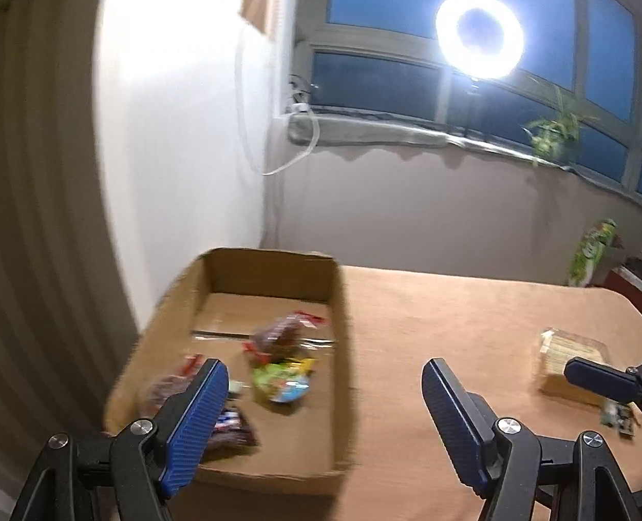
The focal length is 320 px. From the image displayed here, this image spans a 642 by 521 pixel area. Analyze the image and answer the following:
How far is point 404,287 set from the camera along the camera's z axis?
0.439 meters

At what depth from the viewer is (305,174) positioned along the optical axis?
821 mm

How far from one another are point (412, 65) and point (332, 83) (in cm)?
41.7

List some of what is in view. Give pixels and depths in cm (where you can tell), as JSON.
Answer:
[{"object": "green snack bag", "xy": [591, 251], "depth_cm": 82.9}, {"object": "brown wrapped cake", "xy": [280, 336], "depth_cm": 28.2}, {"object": "open cardboard box", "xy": [339, 328]}, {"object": "ring light", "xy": [479, 36]}]

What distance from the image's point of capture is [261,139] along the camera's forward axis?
0.692m

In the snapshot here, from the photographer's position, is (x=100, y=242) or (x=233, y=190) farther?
(x=233, y=190)

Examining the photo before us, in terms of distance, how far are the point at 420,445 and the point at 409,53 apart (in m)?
1.610

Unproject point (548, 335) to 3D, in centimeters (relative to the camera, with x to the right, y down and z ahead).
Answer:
(27.6, 8.7, 30.2)

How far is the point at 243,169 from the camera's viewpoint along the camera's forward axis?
57.3 cm

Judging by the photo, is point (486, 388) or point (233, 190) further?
point (233, 190)

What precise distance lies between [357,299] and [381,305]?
0.104ft

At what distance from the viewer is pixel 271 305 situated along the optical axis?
1.233 ft

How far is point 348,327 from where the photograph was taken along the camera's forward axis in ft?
0.862

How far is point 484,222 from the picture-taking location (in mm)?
861

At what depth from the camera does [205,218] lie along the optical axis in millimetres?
398

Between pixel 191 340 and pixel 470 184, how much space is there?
32.06 inches

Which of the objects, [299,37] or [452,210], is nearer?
[452,210]

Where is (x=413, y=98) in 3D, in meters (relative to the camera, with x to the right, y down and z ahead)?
(0.460, -0.821, 1.397)
